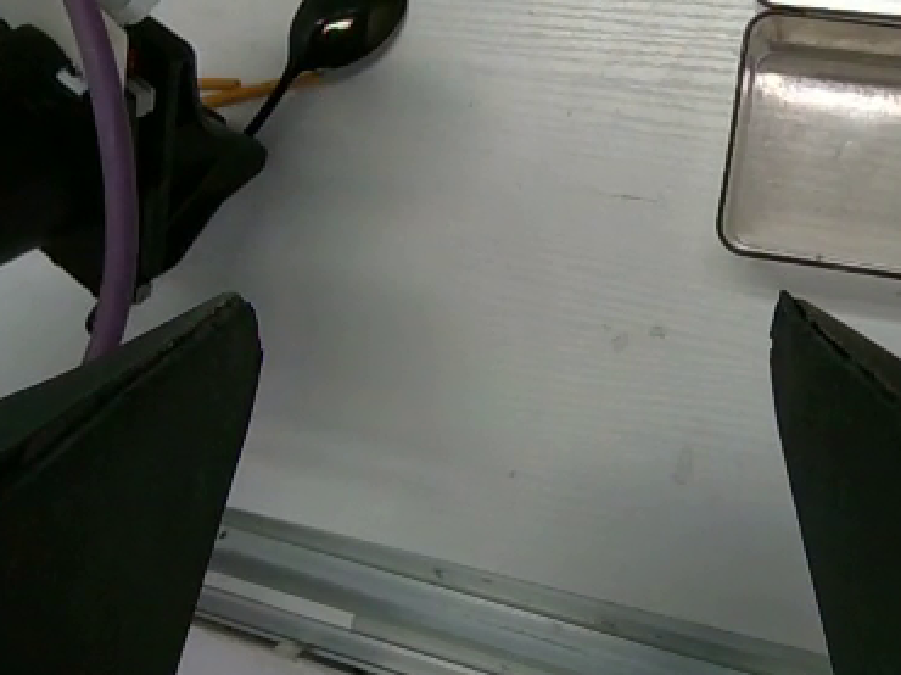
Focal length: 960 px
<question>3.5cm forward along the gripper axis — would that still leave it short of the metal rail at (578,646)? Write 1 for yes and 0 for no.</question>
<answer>0</answer>
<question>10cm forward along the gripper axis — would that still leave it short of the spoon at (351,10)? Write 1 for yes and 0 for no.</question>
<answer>1</answer>
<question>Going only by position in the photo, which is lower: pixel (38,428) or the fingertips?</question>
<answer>Pixel (38,428).</answer>
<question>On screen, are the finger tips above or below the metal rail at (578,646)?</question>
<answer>Above.</answer>
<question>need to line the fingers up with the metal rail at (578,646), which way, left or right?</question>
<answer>Right.</answer>
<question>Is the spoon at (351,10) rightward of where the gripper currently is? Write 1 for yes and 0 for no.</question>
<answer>0</answer>
